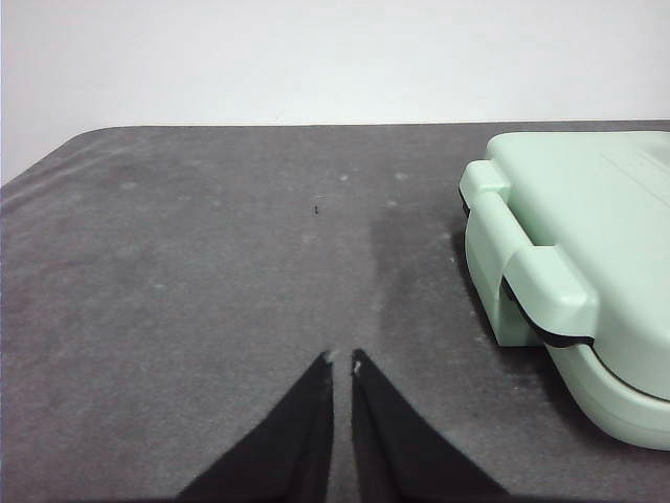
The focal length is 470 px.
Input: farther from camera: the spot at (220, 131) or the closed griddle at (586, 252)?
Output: the spot at (220, 131)
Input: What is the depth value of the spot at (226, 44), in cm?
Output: 64.1 centimetres
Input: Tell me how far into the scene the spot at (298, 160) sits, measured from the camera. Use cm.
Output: 58.0 centimetres
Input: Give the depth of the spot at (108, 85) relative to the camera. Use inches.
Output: 26.2 inches
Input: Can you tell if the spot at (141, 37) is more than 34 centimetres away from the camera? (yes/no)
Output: yes
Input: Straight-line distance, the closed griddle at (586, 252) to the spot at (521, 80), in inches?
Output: 20.6 inches
